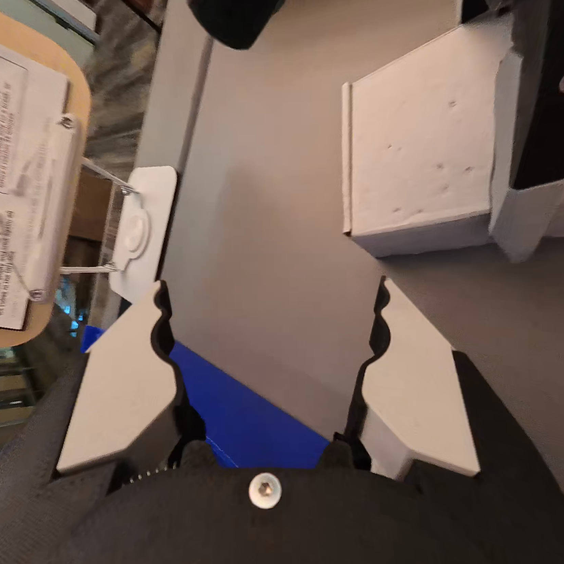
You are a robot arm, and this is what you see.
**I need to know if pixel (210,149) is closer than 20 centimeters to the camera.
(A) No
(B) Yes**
(A)

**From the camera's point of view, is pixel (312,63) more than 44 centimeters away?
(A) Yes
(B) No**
(B)

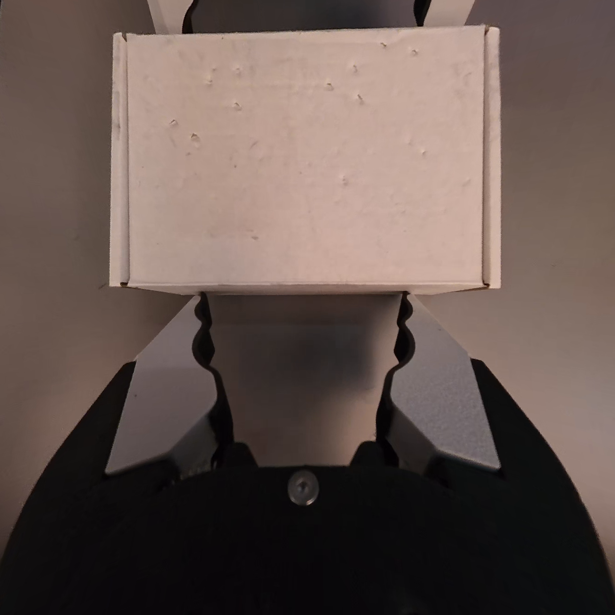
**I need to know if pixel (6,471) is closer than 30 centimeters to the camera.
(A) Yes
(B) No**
(A)

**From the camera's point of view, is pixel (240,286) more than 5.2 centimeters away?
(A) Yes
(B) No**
(A)

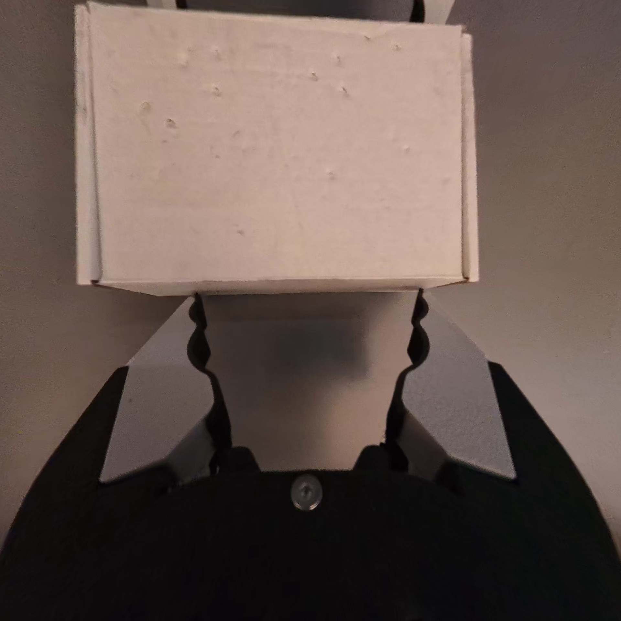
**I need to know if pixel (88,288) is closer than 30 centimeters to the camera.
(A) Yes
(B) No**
(A)

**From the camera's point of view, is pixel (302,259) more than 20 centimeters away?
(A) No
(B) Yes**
(A)

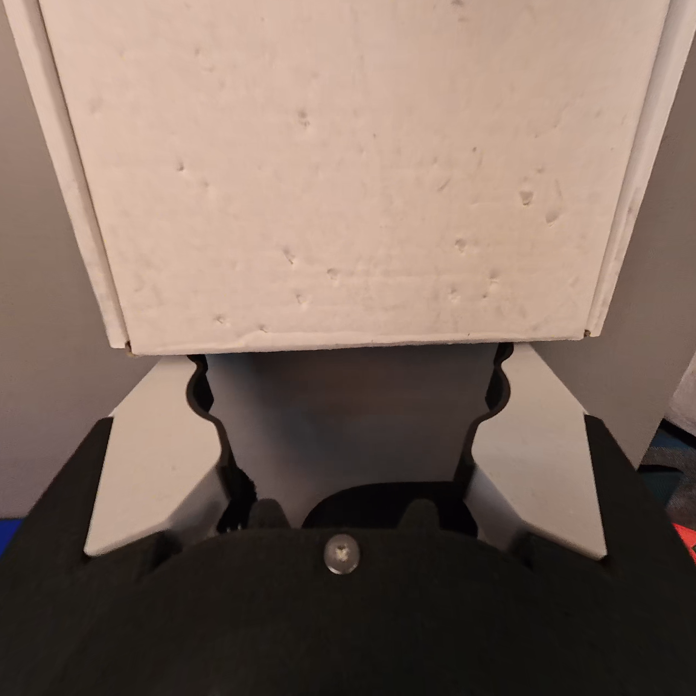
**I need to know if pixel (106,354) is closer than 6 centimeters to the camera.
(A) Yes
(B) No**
(B)

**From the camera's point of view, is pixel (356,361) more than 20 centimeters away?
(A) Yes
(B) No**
(B)

